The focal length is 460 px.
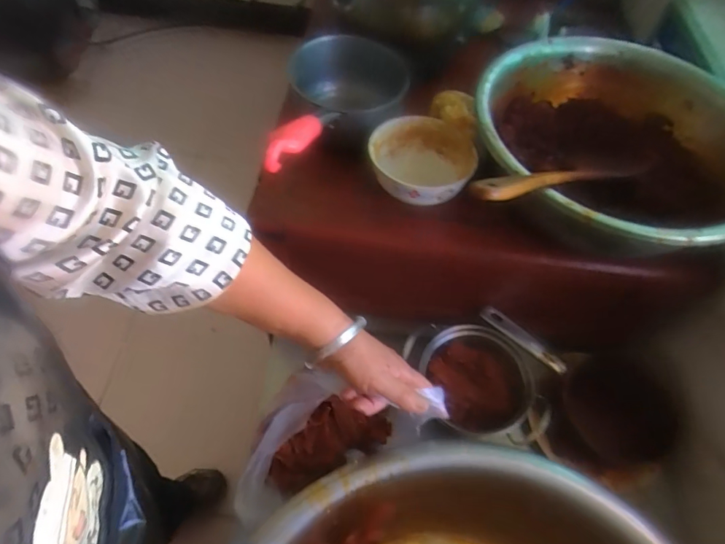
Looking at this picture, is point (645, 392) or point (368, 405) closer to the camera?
point (368, 405)

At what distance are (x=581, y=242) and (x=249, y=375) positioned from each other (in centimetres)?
97.8

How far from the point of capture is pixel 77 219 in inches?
11.33

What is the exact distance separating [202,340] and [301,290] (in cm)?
93.0

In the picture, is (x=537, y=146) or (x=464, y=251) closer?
(x=464, y=251)

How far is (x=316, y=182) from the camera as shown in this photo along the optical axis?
634 mm

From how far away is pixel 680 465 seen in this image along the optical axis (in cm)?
64.5

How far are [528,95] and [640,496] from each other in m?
0.594

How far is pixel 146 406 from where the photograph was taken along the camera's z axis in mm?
1190

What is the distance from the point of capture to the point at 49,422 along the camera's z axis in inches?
9.14

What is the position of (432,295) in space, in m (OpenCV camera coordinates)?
(0.103, 0.035, 0.665)

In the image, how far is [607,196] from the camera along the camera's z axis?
0.591 m

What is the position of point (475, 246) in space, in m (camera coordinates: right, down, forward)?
(0.140, -0.031, 0.563)

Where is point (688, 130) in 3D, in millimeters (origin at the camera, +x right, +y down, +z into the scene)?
(448, -194, 625)

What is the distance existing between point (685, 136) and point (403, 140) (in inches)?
15.57

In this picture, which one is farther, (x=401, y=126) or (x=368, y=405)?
(x=401, y=126)

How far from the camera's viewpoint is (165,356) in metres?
1.218

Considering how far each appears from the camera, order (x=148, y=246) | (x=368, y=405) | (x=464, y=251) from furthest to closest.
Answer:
1. (x=464, y=251)
2. (x=368, y=405)
3. (x=148, y=246)

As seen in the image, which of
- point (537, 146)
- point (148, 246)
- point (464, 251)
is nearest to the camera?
point (148, 246)

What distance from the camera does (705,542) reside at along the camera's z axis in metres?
0.595

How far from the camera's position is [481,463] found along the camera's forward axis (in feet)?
1.634

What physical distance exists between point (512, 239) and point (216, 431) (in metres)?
0.995

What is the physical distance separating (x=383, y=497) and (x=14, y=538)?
0.406 m
